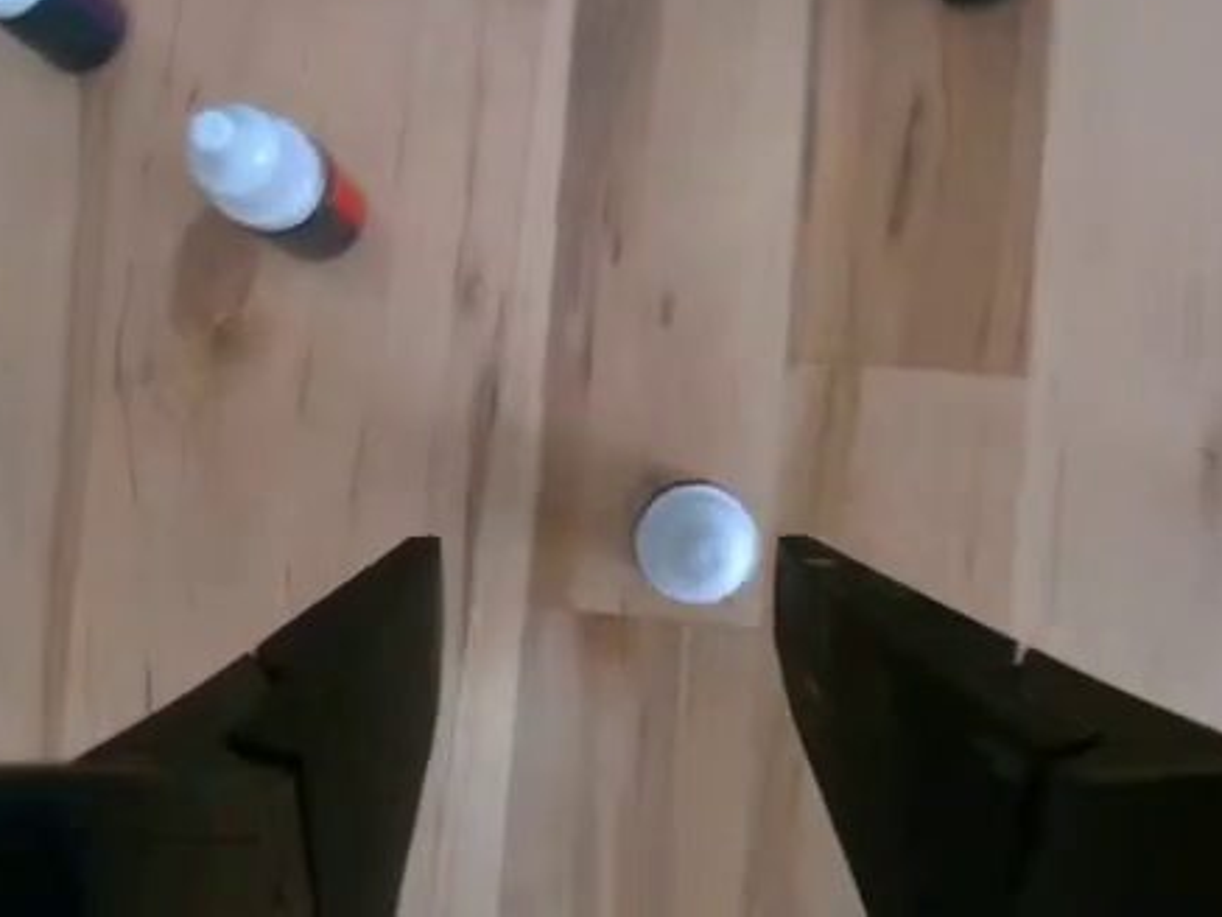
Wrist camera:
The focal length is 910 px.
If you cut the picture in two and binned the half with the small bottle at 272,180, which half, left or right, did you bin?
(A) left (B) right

A

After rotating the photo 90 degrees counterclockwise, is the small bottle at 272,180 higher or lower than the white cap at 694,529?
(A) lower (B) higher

A

